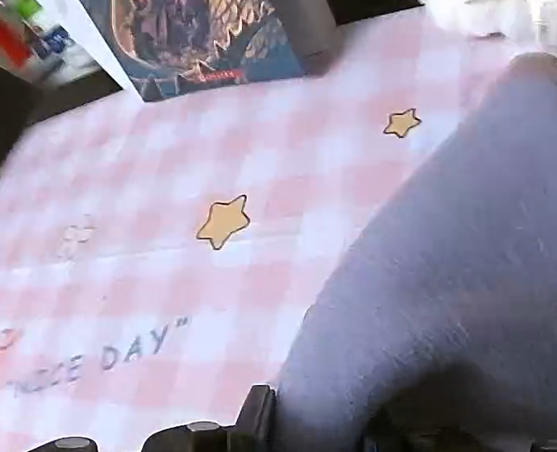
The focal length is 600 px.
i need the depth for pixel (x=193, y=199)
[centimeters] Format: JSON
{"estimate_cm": 36.3}

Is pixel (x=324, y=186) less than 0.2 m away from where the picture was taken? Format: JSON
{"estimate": false}

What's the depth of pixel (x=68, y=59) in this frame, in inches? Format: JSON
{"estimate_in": 23.5}

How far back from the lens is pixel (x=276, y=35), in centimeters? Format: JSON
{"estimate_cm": 35.0}

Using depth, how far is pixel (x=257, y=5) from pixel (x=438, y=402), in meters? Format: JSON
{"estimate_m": 0.286}

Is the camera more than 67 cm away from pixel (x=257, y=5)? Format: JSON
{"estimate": false}

